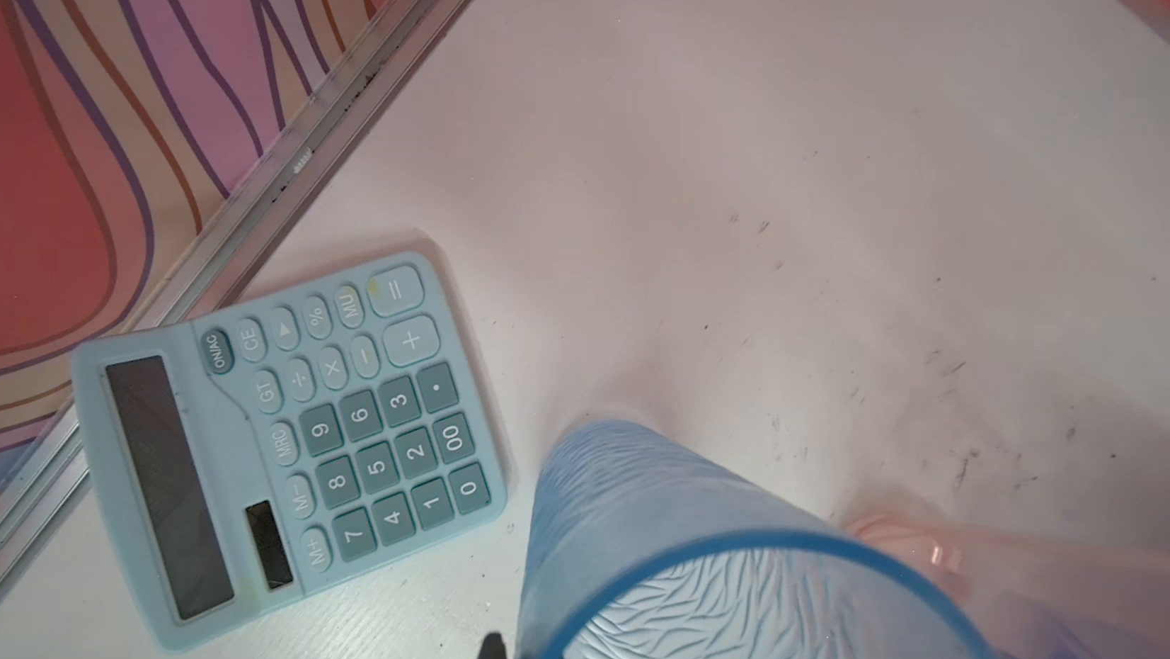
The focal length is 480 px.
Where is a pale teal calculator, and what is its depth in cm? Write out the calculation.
Pixel: (289, 441)
Endpoints: (241, 303), (335, 585)
Span in the image = √((335 − 241)² + (585 − 303)²) = 297 px
Real span ≈ 11.7 cm
Distance from the camera = focal length × real span ÷ span in the image = 480 × 11.7 ÷ 297 = 18.9 cm
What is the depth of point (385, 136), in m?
0.225
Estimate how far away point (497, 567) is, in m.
0.219
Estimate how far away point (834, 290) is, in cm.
22.0
